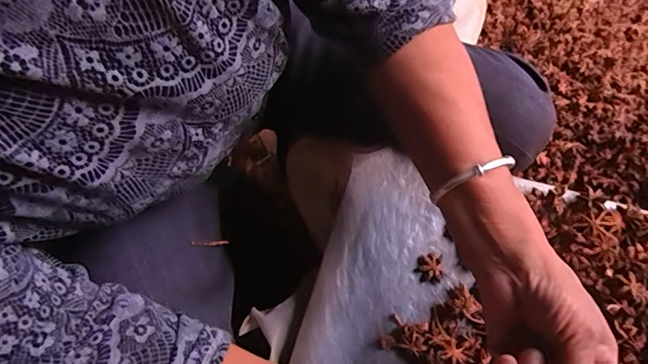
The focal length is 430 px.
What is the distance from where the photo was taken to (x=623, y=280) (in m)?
0.40

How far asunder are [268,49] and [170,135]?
0.09 metres

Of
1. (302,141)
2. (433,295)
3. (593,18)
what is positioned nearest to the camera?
(433,295)

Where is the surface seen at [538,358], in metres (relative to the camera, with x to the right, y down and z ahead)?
(0.140, 0.115, 0.284)

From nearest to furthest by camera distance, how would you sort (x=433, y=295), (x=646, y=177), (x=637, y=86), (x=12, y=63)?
(x=12, y=63)
(x=433, y=295)
(x=646, y=177)
(x=637, y=86)

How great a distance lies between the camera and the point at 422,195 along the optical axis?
447 millimetres

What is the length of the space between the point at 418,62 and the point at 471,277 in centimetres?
22.3

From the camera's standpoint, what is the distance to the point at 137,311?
1.035 feet

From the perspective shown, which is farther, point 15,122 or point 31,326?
point 31,326

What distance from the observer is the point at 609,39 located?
32.45 inches

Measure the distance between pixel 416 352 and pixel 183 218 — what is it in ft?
0.87

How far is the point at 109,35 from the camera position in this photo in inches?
7.91

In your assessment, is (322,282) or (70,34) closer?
(70,34)

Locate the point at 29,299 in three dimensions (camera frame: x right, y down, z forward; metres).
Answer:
(-0.177, 0.071, 0.261)

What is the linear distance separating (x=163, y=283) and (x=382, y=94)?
0.842 ft

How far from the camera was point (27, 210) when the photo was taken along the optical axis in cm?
24.8

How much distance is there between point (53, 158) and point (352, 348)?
0.995ft

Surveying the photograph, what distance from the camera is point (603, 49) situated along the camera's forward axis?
2.623ft

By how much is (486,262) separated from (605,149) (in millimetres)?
497

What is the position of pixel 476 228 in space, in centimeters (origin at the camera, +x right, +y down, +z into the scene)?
(11.3, 3.5, 32.0)

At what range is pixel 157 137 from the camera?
0.27 metres

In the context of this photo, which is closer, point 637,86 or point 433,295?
point 433,295

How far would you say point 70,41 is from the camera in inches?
7.53
